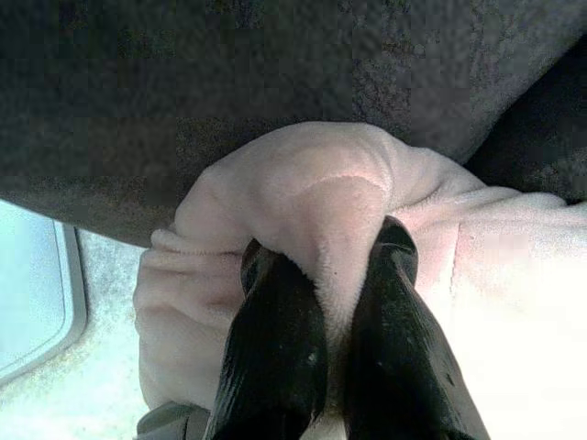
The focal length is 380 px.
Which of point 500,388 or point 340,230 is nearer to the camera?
point 340,230

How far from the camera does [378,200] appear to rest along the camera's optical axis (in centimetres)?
7.0

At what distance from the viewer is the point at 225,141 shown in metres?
0.11

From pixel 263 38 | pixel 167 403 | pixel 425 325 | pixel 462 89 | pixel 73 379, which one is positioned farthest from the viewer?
pixel 73 379

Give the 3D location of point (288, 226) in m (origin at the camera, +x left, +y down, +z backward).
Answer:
(0.002, 0.002, -0.067)

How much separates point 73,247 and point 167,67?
349 mm

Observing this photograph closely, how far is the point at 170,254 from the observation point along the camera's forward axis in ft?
0.38

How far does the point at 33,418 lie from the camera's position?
336 mm

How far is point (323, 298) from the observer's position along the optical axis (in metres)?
0.06

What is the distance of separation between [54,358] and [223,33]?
14.86 inches

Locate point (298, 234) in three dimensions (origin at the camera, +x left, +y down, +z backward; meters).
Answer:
(0.000, 0.003, -0.065)

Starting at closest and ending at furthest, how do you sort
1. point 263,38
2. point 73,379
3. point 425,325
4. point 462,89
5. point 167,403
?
point 425,325
point 263,38
point 462,89
point 167,403
point 73,379

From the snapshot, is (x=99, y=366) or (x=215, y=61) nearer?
(x=215, y=61)

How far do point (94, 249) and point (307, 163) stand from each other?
37.9 cm

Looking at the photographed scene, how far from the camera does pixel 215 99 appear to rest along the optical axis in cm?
9.5

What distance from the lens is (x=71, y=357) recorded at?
13.77 inches

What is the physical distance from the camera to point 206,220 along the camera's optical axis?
0.10m

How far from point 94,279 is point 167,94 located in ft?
1.12

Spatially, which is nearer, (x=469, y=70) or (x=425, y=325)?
(x=425, y=325)

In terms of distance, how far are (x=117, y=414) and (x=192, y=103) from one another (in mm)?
353

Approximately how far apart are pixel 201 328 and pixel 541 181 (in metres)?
0.12

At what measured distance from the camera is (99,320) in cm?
36.3

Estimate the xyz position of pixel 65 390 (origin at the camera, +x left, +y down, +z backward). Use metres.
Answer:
(0.216, 0.163, -0.343)
